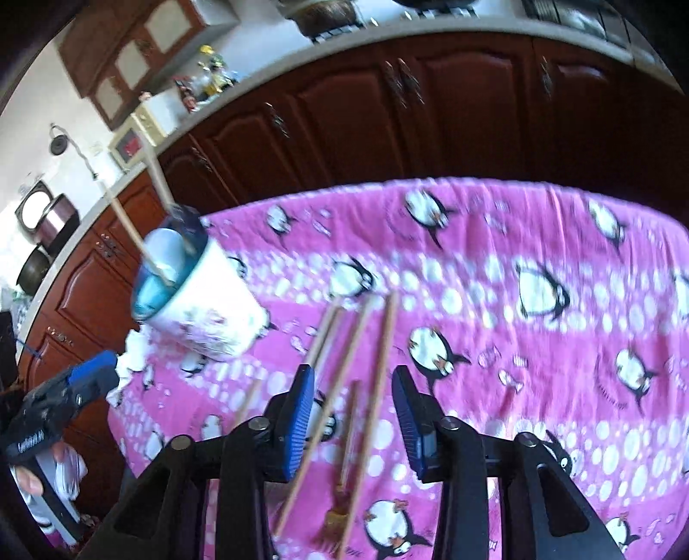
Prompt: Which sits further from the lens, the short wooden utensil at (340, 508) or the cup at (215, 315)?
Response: The cup

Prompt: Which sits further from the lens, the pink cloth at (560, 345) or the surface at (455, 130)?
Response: The surface at (455, 130)

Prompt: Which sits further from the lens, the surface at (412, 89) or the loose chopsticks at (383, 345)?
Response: The surface at (412, 89)

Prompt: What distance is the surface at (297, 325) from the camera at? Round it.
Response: 27 centimetres

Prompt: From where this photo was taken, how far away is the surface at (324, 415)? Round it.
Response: 20 centimetres

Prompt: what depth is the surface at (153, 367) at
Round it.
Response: 32 centimetres

